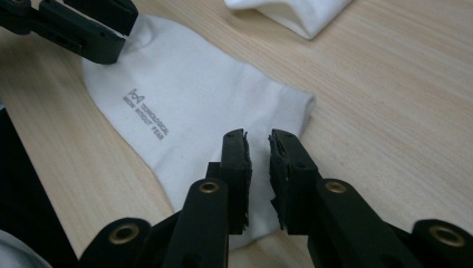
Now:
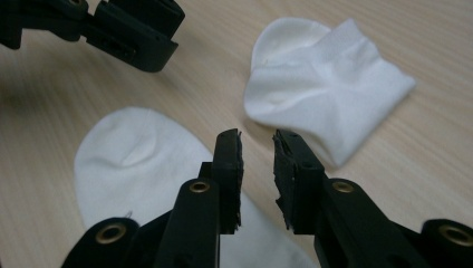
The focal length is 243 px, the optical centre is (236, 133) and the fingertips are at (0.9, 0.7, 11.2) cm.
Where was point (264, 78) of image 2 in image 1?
out of view
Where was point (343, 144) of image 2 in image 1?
[314, 12]
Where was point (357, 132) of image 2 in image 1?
[328, 2]
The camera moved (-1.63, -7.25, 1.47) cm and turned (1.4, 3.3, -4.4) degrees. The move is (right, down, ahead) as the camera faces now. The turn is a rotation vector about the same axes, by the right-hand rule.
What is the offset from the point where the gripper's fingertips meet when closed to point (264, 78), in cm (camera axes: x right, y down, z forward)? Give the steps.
In image 1: out of view, so can't triangulate
Estimated depth ≈ 14.9 cm
Right of the camera = (x - centre x) · depth / focal length = (264 - 236) · 14.9 / 243 = 1.7 cm
Down from the camera = (y - centre y) · depth / focal length = (78 - 133) · 14.9 / 243 = -3.4 cm
Offset = (right, down, depth) - fingertips = (1.7, -3.4, 14.9) - (0.9, 0.7, 11.2) = (0.8, -4.1, 3.7) cm
Between the fingers? no
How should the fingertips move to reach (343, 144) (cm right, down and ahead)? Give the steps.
In image 1: (314, 12)
Lens distortion: small
Corrected for the turn = (314, 12) rotated by (-1.4, -3.3, 4.4) degrees = (307, 27)
Disparity in y = 27 - 144 = -117 px
Pixels from centre = 27 - 133 = -106 px
Depth = (focal length · move down - pixels from centre · move ahead) / disparity = (243 · (-7.25) - (-106) · 1.47) / (-117) = (-1761.75 - (-155.82)) / (-117) = -1605.93 / (-117) = 13.7 cm
Right of the camera = (x - centre x) · depth / focal length = (343 - 236) · 13.7 / 243 = 6.0 cm
Down from the camera = (y - centre y) · depth / focal length = (144 - 133) · 13.7 / 243 = 0.6 cm
Offset = (right, down, depth) - fingertips = (6.0, 0.6, 13.7) - (0.9, 0.7, 11.2) = (5.1, -0.1, 2.5) cm
Between the fingers? no
